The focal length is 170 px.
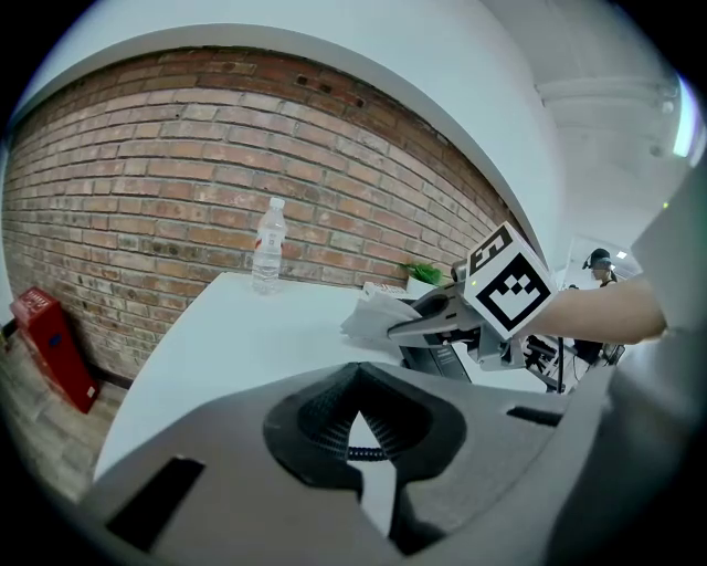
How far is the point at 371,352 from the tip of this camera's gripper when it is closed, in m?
0.208

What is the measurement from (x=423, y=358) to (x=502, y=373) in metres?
0.295

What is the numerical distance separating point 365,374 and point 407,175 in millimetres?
655

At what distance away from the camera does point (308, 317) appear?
1.164 ft

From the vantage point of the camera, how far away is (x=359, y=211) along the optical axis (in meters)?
0.525

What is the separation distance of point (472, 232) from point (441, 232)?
0.862ft

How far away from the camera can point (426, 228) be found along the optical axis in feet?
2.135

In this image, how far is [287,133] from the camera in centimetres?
35.9

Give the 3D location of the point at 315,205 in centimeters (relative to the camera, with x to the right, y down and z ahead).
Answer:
(-12.1, -23.3, 46.8)

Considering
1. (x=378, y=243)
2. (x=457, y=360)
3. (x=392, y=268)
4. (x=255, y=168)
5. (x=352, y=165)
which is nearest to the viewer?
(x=457, y=360)

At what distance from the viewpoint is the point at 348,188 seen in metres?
0.484

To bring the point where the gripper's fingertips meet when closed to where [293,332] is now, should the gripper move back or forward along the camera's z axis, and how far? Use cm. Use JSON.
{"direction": "forward", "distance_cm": 18.2}

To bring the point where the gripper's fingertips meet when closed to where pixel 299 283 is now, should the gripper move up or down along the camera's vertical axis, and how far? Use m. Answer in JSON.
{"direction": "up", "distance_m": 0.050}

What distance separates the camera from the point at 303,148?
1.287 feet

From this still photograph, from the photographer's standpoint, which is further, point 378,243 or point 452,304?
point 378,243

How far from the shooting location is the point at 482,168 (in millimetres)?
578

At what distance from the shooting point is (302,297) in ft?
1.427

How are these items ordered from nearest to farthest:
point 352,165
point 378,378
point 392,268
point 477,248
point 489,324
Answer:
point 378,378, point 489,324, point 477,248, point 352,165, point 392,268

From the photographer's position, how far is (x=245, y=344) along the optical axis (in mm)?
222

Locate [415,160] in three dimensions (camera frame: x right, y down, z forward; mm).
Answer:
(225, -457, 525)

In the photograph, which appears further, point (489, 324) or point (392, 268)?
point (392, 268)

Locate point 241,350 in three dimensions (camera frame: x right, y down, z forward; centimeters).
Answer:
(-16.8, 10.1, 20.7)

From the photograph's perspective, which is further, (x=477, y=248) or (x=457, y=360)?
(x=457, y=360)

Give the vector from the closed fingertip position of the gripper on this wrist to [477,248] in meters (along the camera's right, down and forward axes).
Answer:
(0.130, -0.092, 0.052)

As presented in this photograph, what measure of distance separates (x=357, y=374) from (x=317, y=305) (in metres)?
0.334

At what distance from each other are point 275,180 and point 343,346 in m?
0.464

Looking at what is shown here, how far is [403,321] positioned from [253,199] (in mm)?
485
